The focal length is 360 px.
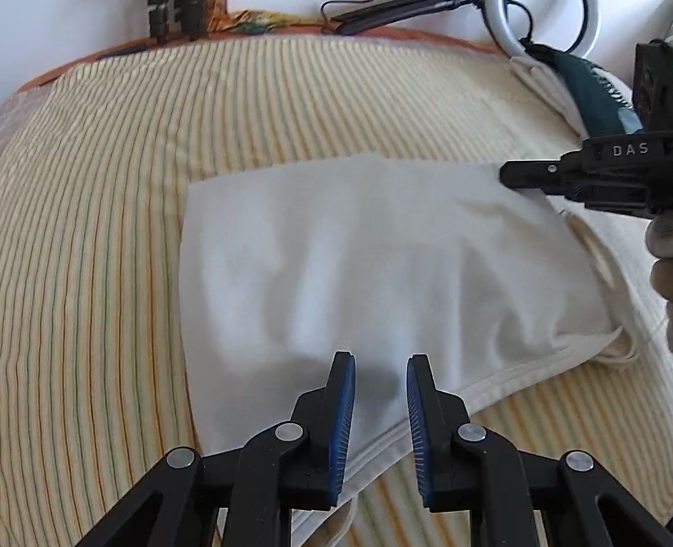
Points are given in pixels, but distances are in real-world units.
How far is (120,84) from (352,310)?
333 mm

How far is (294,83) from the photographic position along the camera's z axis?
0.926 feet

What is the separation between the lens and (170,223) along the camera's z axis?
7.30 inches

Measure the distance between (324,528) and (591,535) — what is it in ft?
0.344

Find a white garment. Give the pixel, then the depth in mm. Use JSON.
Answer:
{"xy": [378, 257], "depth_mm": 158}

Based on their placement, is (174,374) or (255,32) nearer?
(174,374)

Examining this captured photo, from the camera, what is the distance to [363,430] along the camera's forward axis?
0.401 ft

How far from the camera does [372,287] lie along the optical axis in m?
0.149

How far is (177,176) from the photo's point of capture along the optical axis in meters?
0.206

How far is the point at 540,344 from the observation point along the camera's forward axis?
0.472ft

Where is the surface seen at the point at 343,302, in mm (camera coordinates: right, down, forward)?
(3, 12, 144)

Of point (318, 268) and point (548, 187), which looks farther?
point (548, 187)

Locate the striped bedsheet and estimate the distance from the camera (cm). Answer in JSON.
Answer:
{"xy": [89, 198], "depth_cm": 19.0}

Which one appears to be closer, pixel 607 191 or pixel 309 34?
pixel 607 191

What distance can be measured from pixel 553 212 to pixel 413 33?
1.328 ft

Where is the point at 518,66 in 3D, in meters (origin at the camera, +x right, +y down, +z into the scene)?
(0.240, -0.287, 0.378)

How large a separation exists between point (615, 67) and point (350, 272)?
0.893 m

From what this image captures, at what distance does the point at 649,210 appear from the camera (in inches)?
5.78

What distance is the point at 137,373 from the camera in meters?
0.139
